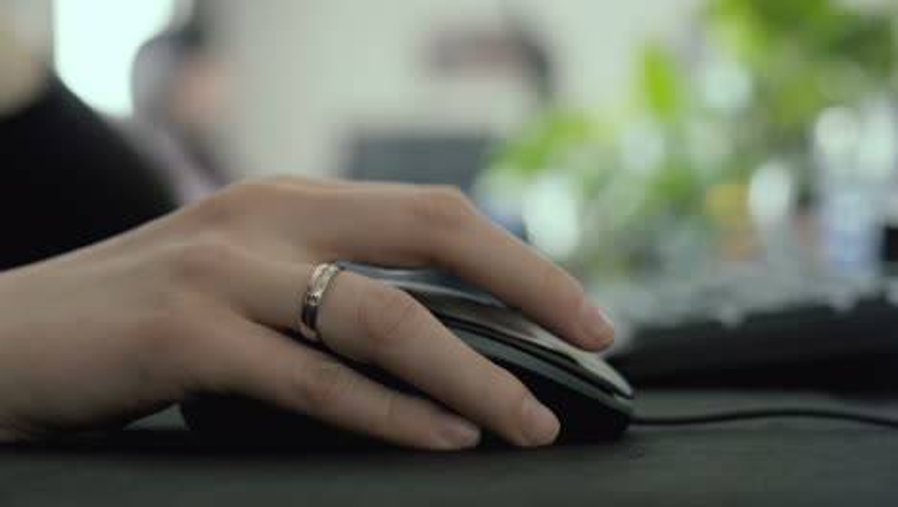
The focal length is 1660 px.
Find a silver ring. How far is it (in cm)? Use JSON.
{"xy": [315, 298], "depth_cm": 40.7}
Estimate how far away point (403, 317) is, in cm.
40.3
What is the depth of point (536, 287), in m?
0.435
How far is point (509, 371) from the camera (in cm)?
41.1
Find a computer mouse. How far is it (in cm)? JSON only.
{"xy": [492, 338], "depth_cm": 41.5}
